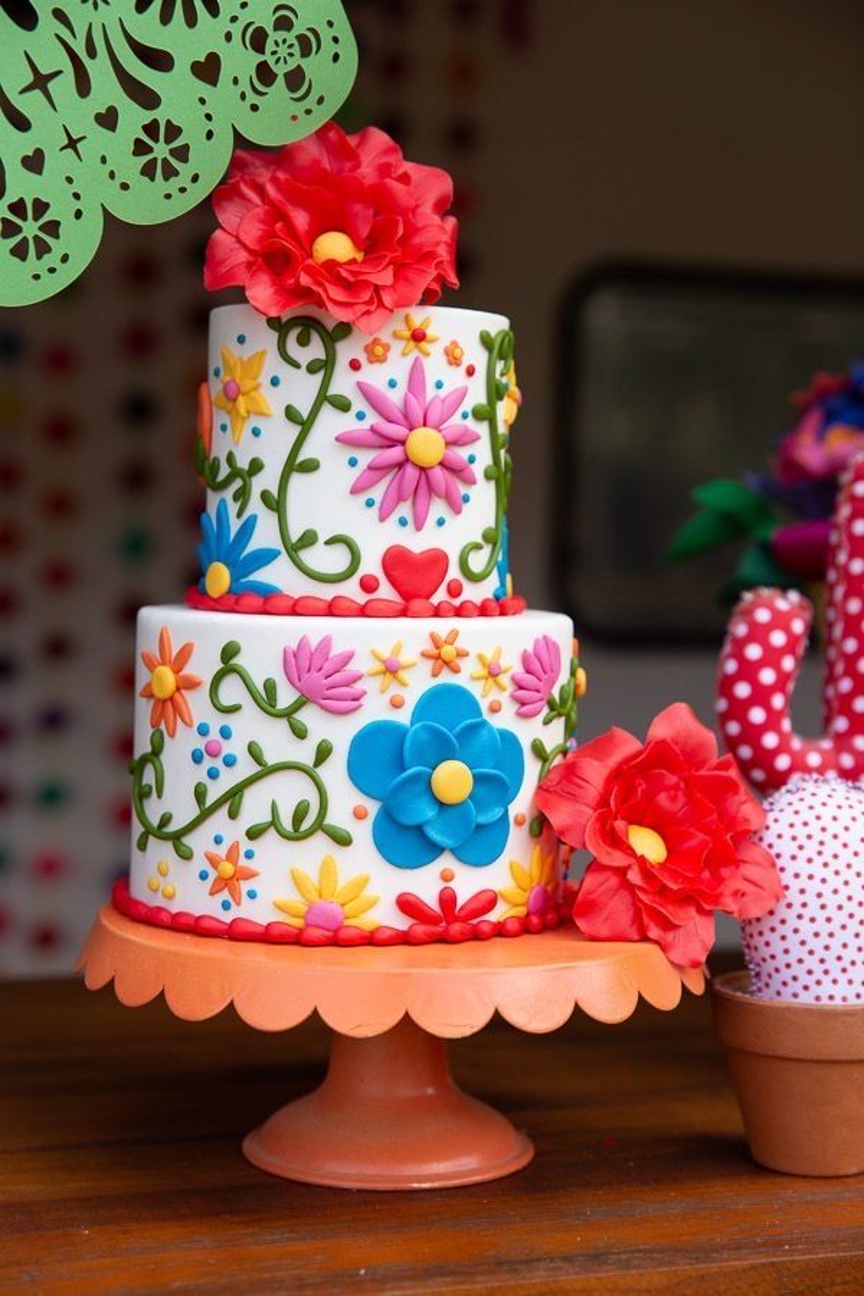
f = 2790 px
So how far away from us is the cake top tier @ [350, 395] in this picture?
1.29 m.
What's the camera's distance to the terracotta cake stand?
1.32 m.
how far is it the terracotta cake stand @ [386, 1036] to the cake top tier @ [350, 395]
0.30 m.
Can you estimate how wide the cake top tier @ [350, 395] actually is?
0.15 m.
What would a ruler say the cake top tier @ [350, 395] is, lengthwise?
0.23 m.
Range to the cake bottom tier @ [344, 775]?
1.27 m.
